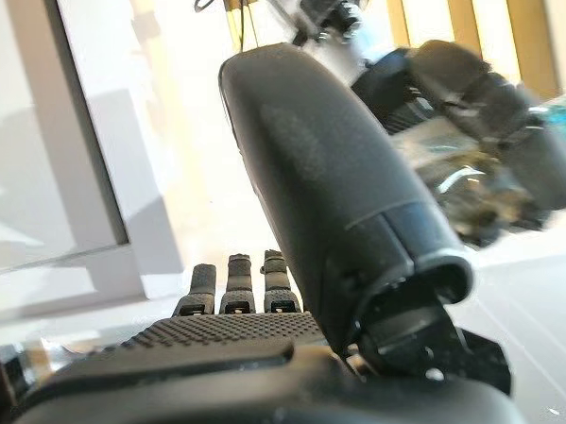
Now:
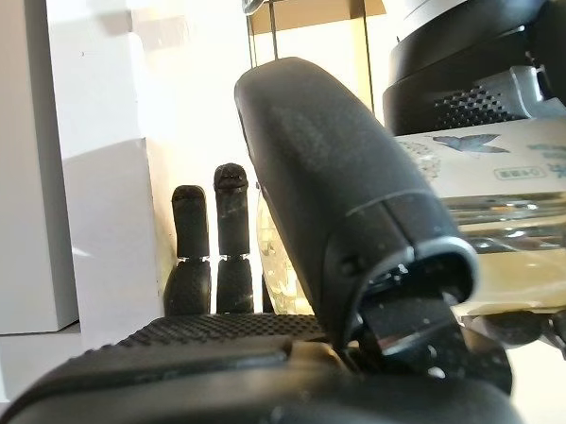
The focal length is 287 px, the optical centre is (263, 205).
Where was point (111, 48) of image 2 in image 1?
[113, 67]
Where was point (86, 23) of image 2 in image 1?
[95, 54]
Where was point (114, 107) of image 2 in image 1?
[121, 103]
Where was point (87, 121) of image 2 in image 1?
[107, 114]
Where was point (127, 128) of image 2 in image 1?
[130, 115]
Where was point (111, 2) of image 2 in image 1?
[107, 38]
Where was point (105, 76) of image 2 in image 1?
[112, 85]
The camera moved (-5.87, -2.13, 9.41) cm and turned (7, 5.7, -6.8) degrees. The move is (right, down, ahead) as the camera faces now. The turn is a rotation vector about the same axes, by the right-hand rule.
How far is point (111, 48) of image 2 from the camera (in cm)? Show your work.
In image 1: (113, 67)
Lens distortion: small
With the camera's turn undone = (113, 67) rotated by (-7, -5.7, 6.8) degrees = (100, 84)
Shift in y = 84 − 48 = 36 px
Pixels from centre = 84 − 205 = -121 px
Depth = (focal length × move down − pixels from centre × move ahead) / shift = (287 × (-2.13) − (-121) × 9.41) / 36 = (-611.31 − (-1138.61)) / 36 = 527.3 / 36 = 14.6 cm
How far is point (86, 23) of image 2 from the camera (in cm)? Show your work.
In image 1: (95, 54)
Lens distortion: small
With the camera's turn undone = (95, 54) rotated by (-7, -5.7, 6.8) degrees = (84, 69)
Shift in y = 69 − 23 = 46 px
Pixels from centre = 69 − 205 = -136 px
Depth = (focal length × move down − pixels from centre × move ahead) / shift = (287 × (-2.13) − (-136) × 9.41) / 46 = (-611.31 − (-1279.76)) / 46 = 668.45 / 46 = 14.5 cm
